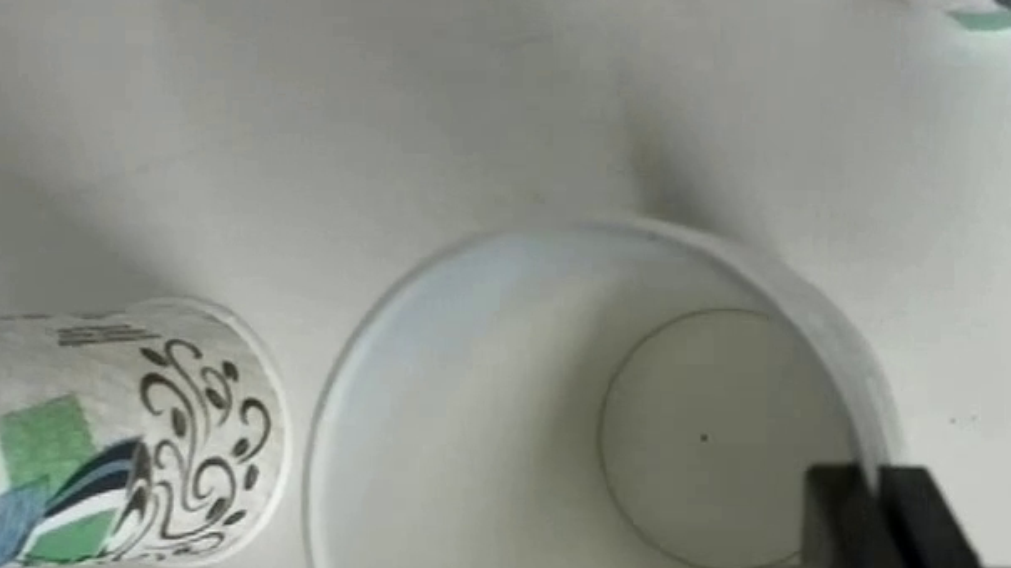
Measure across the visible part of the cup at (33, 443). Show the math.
Actual size ≈ 6.5 cm
Endpoints: (31, 316), (36, 563)
Size in the image = √((36 − 31)² + (563 − 316)²) = 247 px
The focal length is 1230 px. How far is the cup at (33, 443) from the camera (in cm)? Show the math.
Distance from the camera = focal length × actual size / size in the image = 1230 × 6.5 / 247 = 32.4 cm
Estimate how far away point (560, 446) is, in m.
0.254
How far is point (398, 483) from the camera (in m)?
0.222
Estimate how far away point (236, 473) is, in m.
0.373
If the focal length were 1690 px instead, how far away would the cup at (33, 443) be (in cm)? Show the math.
Distance from the camera = focal length × actual size / size in the image = 1690 × 6.5 / 247 = 44.5 cm
